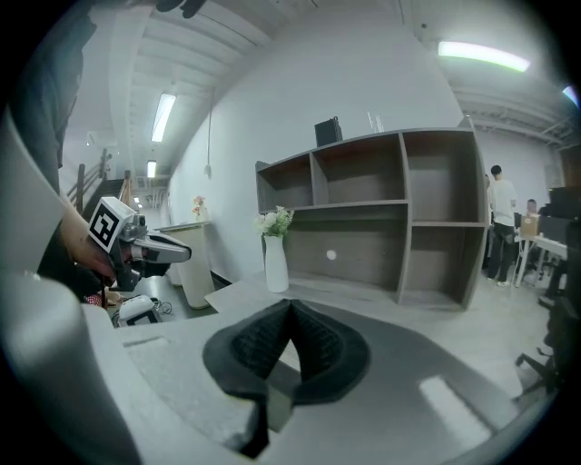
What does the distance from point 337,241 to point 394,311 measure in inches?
14.71

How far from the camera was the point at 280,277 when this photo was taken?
0.553 metres

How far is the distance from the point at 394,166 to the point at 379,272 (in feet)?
1.450

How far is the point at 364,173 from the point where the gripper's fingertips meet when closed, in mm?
580

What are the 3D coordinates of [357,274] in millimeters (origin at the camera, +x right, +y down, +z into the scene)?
(307, 200, 585)

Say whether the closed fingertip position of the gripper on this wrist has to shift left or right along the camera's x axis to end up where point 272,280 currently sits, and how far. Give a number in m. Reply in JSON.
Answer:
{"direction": "left", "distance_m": 0.072}

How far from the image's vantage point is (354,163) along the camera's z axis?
510 mm

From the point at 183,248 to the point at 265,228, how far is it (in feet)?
1.058

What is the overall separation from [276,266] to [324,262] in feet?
0.875

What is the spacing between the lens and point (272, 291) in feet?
1.854

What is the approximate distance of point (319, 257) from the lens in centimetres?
69.6

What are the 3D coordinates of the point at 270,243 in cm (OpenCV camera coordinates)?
(-8.5, 4.9, 54.1)

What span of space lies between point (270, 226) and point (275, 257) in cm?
13.0

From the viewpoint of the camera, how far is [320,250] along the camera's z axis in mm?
684

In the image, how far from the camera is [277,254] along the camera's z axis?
0.545 m

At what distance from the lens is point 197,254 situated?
104.6 centimetres

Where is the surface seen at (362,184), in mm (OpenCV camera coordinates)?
(295, -194, 513)

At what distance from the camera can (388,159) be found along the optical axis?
1.420 ft

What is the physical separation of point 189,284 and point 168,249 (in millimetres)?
1180

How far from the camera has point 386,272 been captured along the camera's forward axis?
19.86 inches
